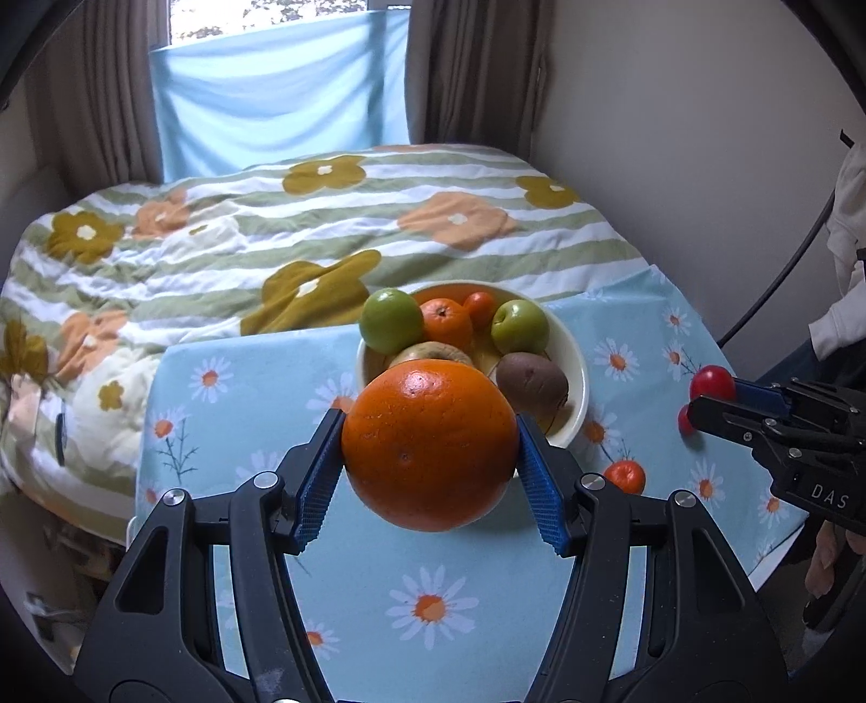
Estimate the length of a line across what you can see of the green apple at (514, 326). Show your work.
Real span ~ 5.3 cm
Edge pixels: (491, 326), (549, 326)
Apparent span = 549 - 491 = 58 px
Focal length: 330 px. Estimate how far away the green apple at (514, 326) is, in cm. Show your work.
Depth = focal length * real span / apparent span = 330 * 5.3 / 58 = 30.2 cm
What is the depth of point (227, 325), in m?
0.56
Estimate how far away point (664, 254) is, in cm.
81.9
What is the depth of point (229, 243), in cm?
71.0
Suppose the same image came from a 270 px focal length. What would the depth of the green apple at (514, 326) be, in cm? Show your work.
Depth = focal length * real span / apparent span = 270 * 5.3 / 58 = 24.7 cm
